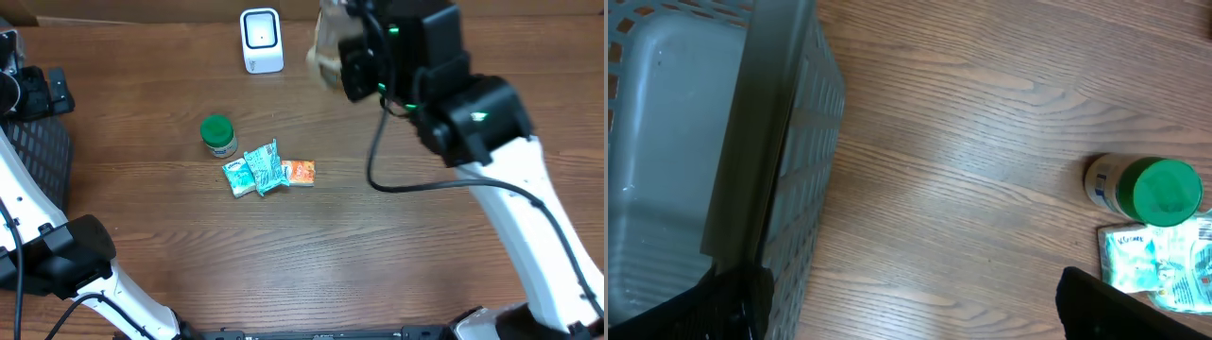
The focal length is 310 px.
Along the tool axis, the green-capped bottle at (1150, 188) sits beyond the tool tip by 178 mm.
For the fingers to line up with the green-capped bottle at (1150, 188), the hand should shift 225 mm right.
